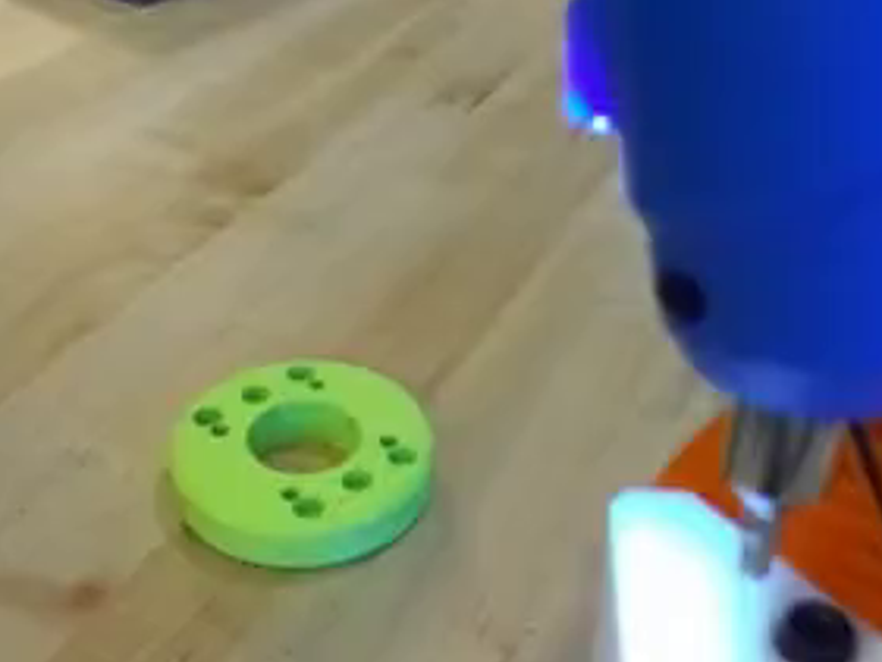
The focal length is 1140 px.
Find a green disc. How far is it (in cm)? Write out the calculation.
Pixel: (299, 443)
Opposite edges: (171, 464), (431, 464)
Size in pixels = 431 - 171 = 260 px
Actual size ≈ 8.4 cm
Depth = focal length × actual size / size in pixels = 1140 × 8.4 / 260 = 36.8 cm
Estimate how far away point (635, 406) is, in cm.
45.0
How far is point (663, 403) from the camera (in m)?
0.454
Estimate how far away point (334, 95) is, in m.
0.639
